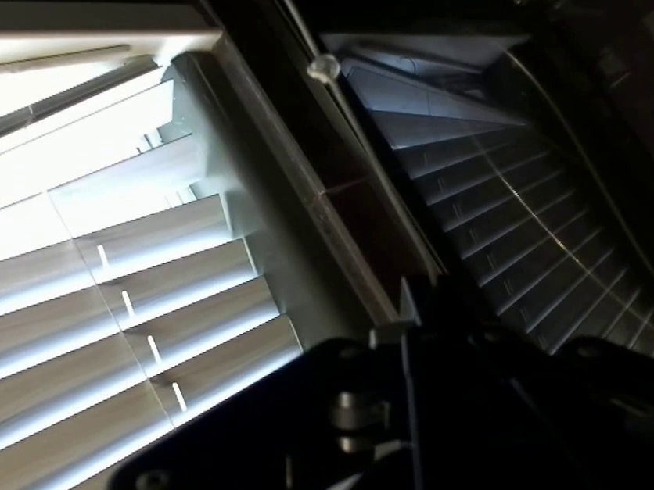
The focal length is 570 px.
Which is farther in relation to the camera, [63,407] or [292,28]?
[292,28]

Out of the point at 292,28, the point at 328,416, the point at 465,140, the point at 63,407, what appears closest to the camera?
the point at 328,416

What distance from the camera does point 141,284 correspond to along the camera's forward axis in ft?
1.59

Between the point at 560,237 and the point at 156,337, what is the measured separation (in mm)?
731

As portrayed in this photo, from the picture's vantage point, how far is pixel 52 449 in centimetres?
39.9

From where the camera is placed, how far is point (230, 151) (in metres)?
0.58

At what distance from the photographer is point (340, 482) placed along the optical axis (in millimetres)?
117

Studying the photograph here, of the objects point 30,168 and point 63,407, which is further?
point 30,168

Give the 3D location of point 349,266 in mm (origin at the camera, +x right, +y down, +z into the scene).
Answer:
(22, 21, 564)

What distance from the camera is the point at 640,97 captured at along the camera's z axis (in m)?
1.45

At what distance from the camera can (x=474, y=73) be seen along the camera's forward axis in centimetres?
116.0

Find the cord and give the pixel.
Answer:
(364, 140)

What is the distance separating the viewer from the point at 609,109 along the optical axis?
1.33 metres

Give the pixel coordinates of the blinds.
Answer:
(36,301)

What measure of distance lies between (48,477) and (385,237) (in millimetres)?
358

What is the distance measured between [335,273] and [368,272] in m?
0.03

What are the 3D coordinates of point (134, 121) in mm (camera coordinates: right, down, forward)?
(-195, -125, 582)

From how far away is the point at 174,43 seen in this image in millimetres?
565

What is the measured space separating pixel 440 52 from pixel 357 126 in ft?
1.41
